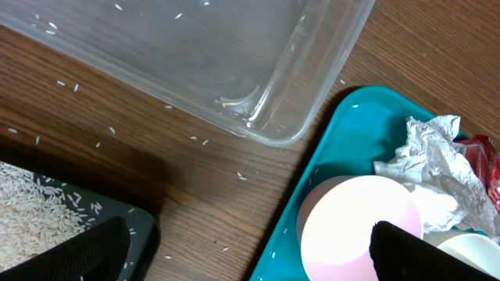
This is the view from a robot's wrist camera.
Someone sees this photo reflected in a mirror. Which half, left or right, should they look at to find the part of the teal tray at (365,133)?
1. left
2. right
1. left
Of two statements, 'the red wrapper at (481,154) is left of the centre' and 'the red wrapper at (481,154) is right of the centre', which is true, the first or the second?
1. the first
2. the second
2. the second
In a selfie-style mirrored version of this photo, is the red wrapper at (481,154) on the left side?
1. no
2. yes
2. yes
